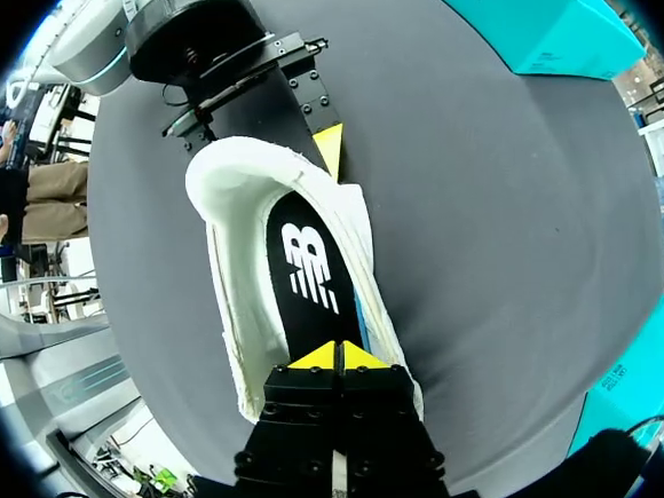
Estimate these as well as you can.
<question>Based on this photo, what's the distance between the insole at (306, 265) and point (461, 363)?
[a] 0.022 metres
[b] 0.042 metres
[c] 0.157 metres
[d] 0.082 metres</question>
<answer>[c] 0.157 metres</answer>
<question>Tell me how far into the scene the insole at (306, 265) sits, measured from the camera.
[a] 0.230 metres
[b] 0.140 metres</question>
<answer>[b] 0.140 metres</answer>
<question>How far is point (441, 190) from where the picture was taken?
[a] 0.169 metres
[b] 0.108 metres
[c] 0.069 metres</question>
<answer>[a] 0.169 metres</answer>
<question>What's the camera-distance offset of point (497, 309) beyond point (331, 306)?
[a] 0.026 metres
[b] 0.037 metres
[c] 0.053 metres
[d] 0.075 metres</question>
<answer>[a] 0.026 metres</answer>
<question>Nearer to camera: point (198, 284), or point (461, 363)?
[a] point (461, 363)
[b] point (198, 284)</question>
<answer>[a] point (461, 363)</answer>
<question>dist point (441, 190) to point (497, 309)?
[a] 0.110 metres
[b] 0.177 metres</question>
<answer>[a] 0.110 metres</answer>
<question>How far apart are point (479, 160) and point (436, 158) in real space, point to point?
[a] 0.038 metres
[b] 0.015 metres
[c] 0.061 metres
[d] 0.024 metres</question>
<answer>[a] 0.038 metres</answer>
